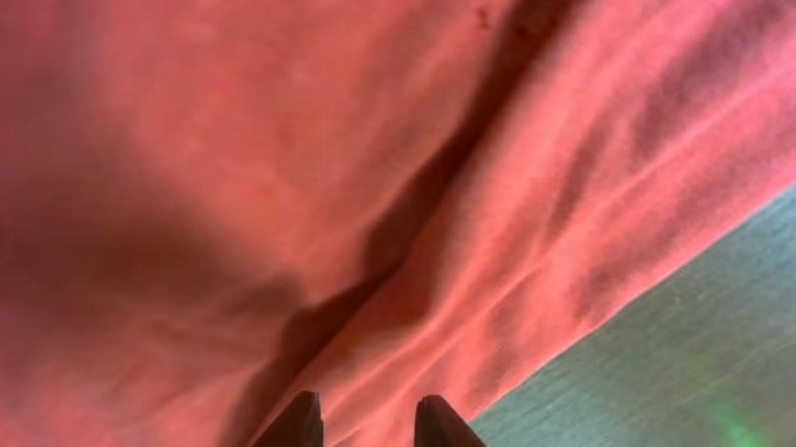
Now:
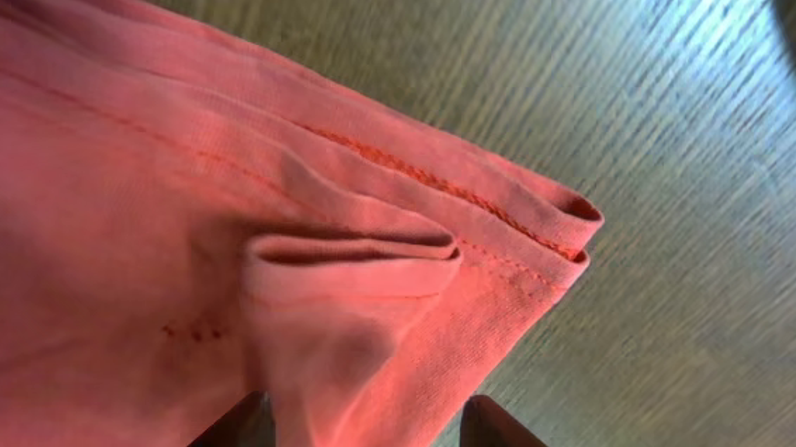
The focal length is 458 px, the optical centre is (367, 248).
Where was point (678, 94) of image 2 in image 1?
out of view
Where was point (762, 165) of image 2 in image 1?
out of view
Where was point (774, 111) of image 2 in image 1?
out of view
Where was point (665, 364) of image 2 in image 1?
out of view
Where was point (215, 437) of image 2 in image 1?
on the gripper
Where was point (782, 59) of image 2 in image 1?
out of view
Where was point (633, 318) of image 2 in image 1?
out of view
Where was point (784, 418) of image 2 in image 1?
out of view
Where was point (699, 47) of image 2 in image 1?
out of view
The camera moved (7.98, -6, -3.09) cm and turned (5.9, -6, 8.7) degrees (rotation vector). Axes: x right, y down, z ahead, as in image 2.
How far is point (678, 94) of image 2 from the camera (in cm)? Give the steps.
In image 1: out of view, so can't triangulate
Depth ≈ 9.6 cm
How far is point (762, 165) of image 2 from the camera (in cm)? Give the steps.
In image 1: out of view, so can't triangulate
Depth ≈ 10.4 cm
